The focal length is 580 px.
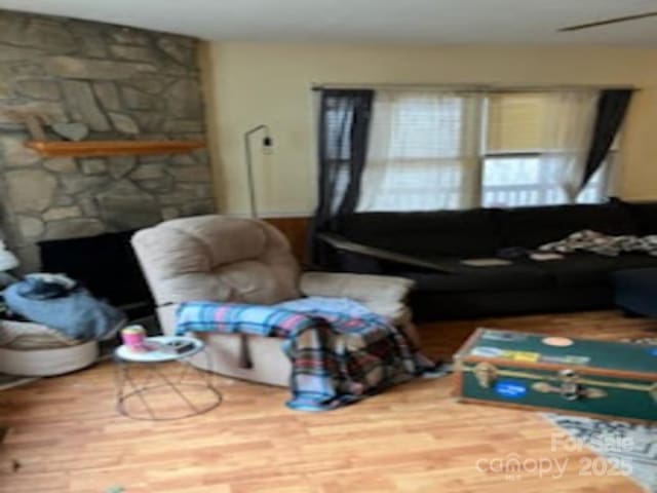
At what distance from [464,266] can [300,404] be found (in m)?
1.85

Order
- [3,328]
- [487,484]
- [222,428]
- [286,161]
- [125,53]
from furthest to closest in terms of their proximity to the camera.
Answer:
[286,161]
[125,53]
[3,328]
[222,428]
[487,484]

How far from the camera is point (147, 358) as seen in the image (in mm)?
2654

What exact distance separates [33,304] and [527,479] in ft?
9.00

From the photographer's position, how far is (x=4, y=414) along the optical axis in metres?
2.88

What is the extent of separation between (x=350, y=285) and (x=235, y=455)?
1377 millimetres

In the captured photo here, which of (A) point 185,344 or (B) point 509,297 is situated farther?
(B) point 509,297

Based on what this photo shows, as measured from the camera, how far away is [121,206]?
4.09 metres

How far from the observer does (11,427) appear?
8.97 feet

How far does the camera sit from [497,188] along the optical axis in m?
5.15

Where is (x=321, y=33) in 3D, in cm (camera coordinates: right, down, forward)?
(-5, -153, 415)

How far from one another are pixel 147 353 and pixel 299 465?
0.90 metres

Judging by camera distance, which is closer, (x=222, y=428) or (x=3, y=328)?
(x=222, y=428)

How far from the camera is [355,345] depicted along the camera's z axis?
9.55ft

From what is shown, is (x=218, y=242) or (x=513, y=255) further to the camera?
(x=513, y=255)

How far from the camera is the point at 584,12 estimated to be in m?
3.59

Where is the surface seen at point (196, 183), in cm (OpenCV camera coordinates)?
(-101, -48, 443)

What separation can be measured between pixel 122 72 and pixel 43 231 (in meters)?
1.20

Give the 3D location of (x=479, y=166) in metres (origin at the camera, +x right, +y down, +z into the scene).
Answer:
(1.31, -0.69, 5.02)

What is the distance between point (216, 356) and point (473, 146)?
2974mm

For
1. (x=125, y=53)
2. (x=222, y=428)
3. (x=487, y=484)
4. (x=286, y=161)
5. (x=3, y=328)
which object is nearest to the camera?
(x=487, y=484)

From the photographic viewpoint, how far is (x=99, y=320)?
3.38 m

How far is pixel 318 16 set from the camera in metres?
3.61
